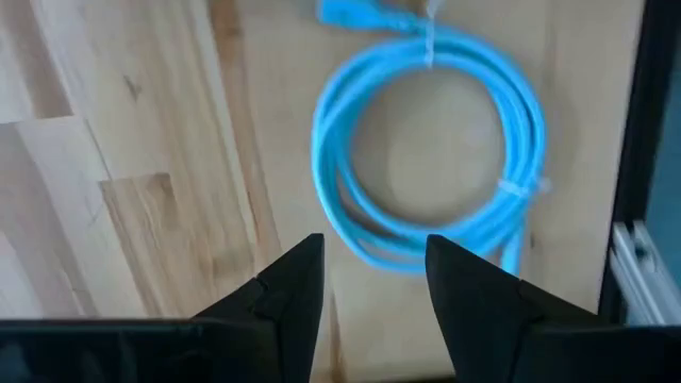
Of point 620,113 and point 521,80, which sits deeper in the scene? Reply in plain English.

From the camera's viewpoint, the farther of point 620,113 and point 521,80 is point 620,113.

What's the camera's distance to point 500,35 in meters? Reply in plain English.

In camera coordinates, point 500,35 has a depth of 0.186 m.

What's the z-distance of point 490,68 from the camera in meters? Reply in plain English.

From the lens, point 490,68 is about 0.173 m away.

